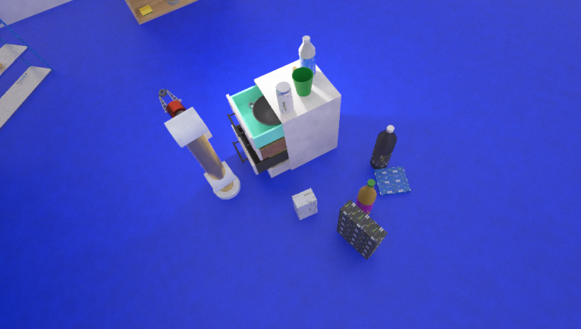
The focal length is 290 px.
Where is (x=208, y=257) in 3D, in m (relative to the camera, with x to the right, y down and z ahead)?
(-0.386, 0.438, 1.382)

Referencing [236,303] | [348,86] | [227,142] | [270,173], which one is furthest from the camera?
[348,86]

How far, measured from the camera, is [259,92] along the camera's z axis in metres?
1.396

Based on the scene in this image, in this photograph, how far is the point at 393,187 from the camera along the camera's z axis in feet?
4.724

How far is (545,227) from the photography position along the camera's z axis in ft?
4.276

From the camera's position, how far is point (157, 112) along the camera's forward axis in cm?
185.9

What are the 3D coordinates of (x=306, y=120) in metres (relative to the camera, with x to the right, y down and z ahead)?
(0.070, -0.192, 1.271)

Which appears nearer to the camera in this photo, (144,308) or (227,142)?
(144,308)

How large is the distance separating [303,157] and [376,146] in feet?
1.214

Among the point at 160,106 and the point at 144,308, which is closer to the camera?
the point at 144,308

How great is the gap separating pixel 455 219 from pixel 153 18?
8.354ft

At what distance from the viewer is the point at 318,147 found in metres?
1.506

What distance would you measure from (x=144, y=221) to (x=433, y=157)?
1.526m

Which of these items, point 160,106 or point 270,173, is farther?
point 160,106

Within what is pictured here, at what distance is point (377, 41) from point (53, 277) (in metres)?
2.280

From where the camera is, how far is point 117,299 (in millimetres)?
1329

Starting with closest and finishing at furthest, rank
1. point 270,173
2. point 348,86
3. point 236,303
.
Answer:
point 236,303, point 270,173, point 348,86

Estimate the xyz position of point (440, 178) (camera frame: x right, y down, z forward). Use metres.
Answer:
(0.750, 0.070, 1.461)

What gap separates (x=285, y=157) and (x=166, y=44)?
1436 mm

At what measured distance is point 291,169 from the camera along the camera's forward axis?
5.121 feet

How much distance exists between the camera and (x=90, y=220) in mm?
1535

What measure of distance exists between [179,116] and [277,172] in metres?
0.616

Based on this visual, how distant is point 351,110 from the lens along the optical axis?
1.718 m
